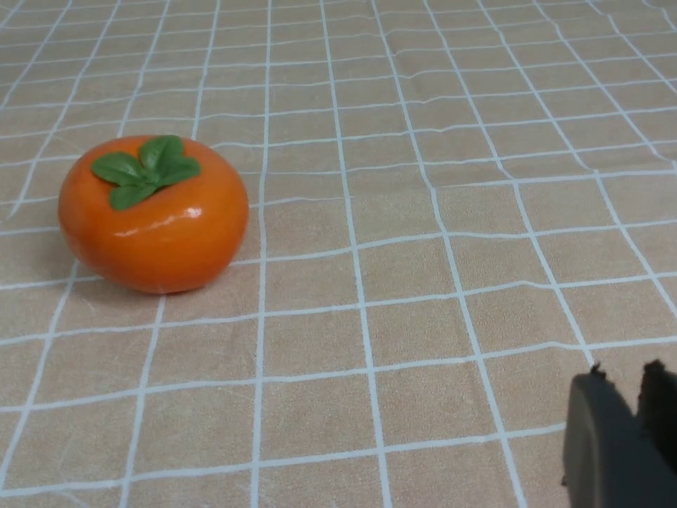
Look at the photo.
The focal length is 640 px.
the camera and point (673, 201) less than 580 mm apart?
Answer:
Yes.
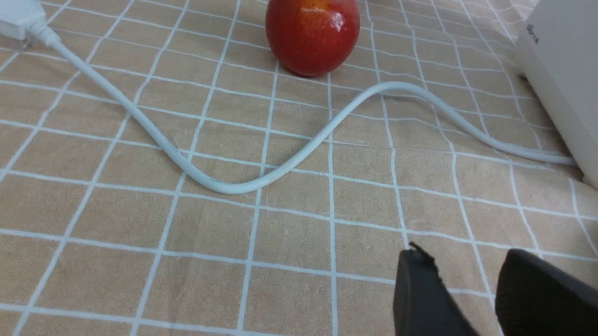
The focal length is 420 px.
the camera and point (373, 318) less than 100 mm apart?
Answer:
No.
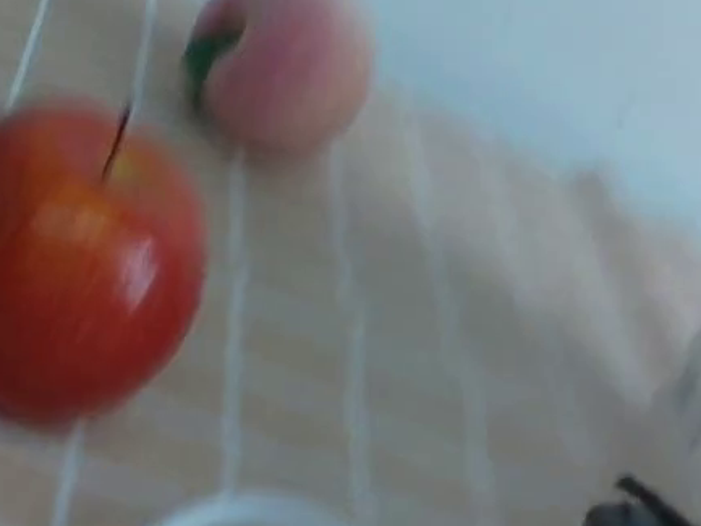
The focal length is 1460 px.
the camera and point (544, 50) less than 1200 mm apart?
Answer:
Yes.
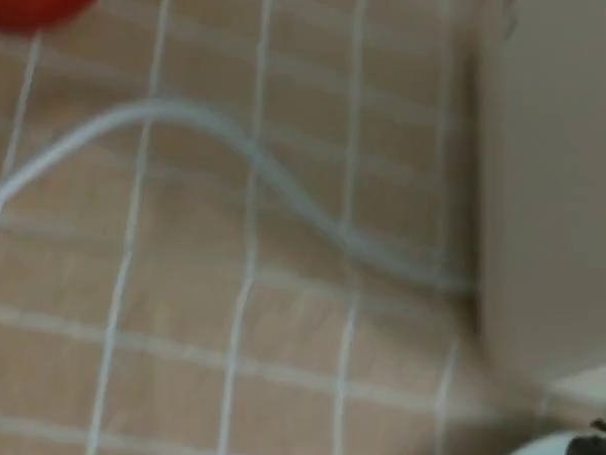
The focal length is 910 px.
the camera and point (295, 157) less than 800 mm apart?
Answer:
Yes.
